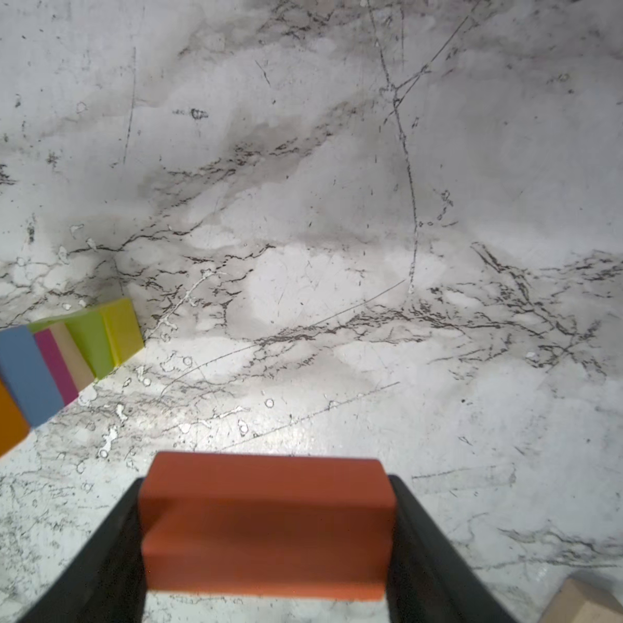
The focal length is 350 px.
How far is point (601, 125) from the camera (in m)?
0.17
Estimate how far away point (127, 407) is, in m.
0.21
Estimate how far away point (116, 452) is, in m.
0.22
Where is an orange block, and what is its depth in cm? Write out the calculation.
Position in the image: (282, 526)
Edges: (141, 521), (393, 531)
Apparent size = √((393 − 141)² + (531 − 521)²) = 252 px
Real size ≈ 5.8 cm
Depth = focal length × real size / apparent size = 350 × 5.8 / 252 = 8.1 cm
